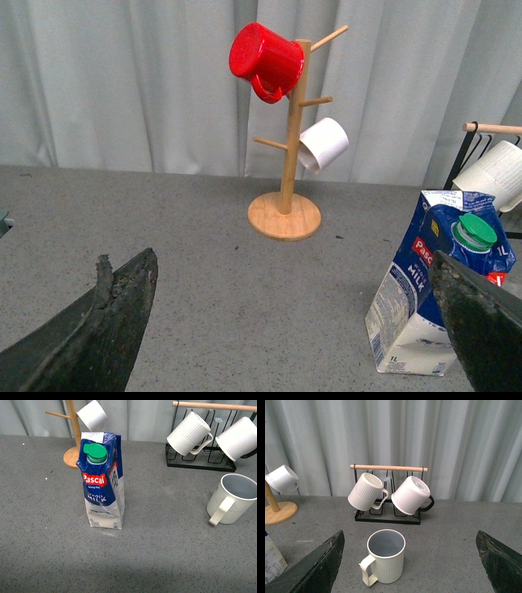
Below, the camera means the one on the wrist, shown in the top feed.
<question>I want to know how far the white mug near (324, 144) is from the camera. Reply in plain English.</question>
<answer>0.495 m.</answer>
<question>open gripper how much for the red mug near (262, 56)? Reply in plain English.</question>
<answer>Something like 0.092 m.</answer>
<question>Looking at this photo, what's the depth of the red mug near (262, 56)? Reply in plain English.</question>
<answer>Roughly 0.368 m.</answer>
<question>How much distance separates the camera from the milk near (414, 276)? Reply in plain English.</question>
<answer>Around 0.316 m.</answer>
